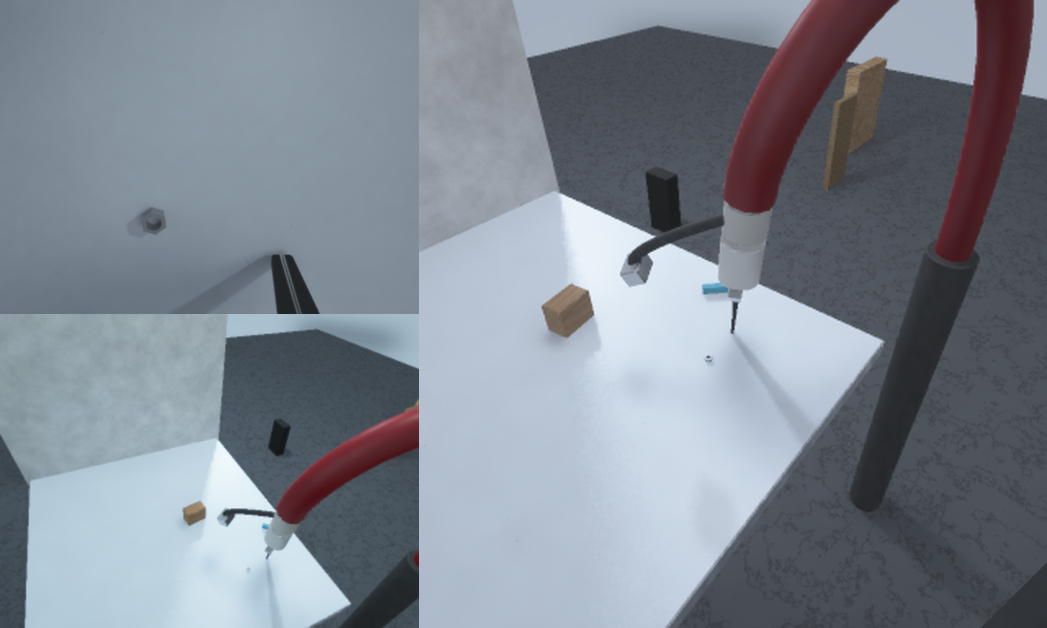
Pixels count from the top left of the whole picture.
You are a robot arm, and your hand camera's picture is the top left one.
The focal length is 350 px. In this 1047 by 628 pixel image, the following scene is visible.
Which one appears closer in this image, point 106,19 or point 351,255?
point 106,19

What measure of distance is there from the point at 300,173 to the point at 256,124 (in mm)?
32

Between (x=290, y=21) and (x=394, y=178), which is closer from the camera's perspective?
(x=290, y=21)

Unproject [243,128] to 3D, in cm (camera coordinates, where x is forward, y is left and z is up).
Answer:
(14.1, -1.4, 1.2)

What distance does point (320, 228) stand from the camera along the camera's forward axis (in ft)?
0.543

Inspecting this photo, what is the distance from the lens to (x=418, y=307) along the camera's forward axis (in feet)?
0.643

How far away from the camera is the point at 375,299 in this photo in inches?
7.43

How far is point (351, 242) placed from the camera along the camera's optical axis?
172 millimetres

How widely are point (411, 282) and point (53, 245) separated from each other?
0.599 feet

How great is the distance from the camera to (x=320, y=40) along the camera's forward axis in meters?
0.133

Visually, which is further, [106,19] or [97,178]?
[97,178]

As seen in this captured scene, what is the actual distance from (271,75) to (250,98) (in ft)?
0.039

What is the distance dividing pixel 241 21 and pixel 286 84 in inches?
1.17

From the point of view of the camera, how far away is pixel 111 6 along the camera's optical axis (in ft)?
0.388

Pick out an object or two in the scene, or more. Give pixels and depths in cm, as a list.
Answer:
- nut (153,227): 14.9 cm

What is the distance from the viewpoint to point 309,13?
129 mm

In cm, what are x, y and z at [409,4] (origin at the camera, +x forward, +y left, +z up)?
(13.3, -7.6, 5.8)

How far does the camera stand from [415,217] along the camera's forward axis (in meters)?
0.172
